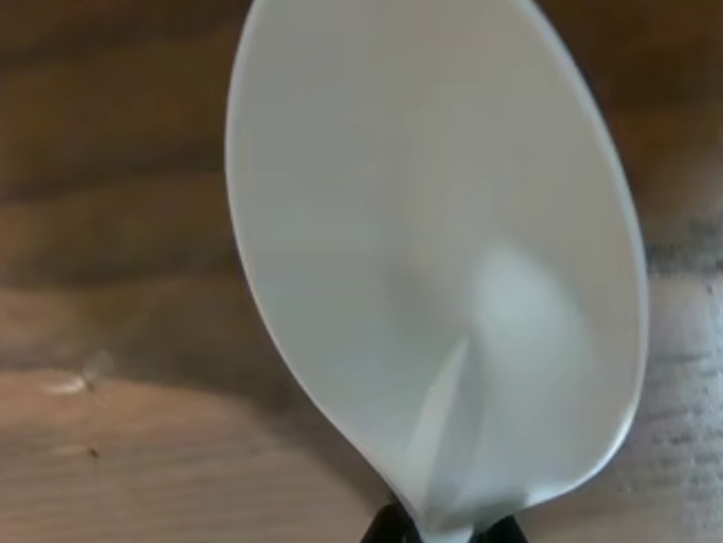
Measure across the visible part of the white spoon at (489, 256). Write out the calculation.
Real span ≈ 4.0 cm
Edge pixels: (279, 349), (629, 196)
Apparent span = sqrt((629 - 279)^2 + (349 - 196)^2) = 382 px
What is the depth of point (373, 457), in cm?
8.5
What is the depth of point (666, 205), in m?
0.064
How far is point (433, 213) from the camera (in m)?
0.067
